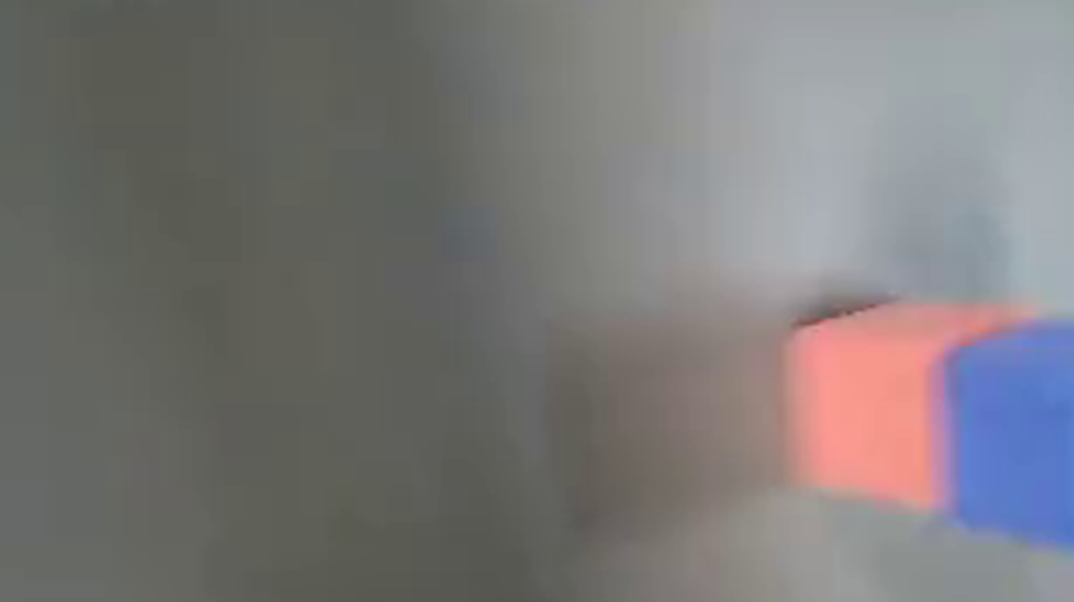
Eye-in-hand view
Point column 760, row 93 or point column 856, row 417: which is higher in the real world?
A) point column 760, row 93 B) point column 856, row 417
B

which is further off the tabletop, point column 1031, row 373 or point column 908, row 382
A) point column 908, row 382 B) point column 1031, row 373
B

